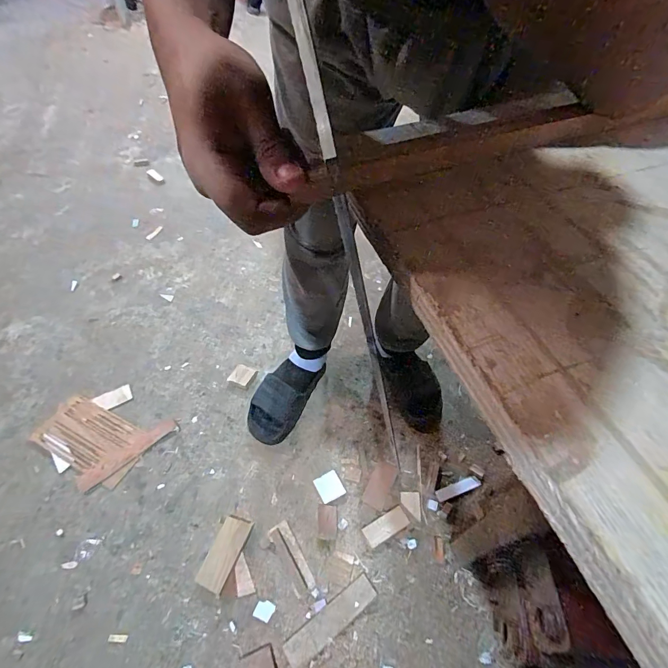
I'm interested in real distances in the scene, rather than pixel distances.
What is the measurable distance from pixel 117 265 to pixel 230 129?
46.59 inches

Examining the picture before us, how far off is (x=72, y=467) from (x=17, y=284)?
0.685 metres

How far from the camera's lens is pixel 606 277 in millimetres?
179

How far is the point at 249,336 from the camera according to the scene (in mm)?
1031

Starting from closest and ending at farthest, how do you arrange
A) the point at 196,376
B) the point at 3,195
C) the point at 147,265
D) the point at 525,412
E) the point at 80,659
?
1. the point at 525,412
2. the point at 80,659
3. the point at 196,376
4. the point at 147,265
5. the point at 3,195

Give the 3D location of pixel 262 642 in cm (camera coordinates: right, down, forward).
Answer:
(-12.3, 53.3, 64.6)

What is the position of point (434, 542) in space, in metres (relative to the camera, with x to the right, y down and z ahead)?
(0.200, 0.412, 0.742)

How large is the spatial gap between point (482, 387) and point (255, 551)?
0.733 metres

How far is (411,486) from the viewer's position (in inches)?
31.99

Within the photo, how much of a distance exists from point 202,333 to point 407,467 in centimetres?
63.9

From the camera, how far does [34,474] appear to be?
816mm

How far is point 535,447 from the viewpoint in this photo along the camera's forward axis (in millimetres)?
130

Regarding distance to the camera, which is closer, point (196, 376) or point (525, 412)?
point (525, 412)

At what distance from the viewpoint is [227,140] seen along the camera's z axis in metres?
0.209

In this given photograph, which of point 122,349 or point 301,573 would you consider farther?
point 122,349

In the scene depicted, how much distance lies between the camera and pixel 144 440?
0.855 metres

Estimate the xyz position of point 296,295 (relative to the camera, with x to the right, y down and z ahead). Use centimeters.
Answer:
(-7.5, -7.6, 73.7)

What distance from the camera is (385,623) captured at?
66.3 centimetres

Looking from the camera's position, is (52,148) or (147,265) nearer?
(147,265)

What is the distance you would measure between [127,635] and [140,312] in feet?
2.468

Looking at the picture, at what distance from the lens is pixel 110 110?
1.885m

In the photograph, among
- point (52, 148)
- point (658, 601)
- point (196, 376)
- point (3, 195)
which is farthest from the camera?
point (52, 148)

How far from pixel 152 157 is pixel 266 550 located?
1552 millimetres
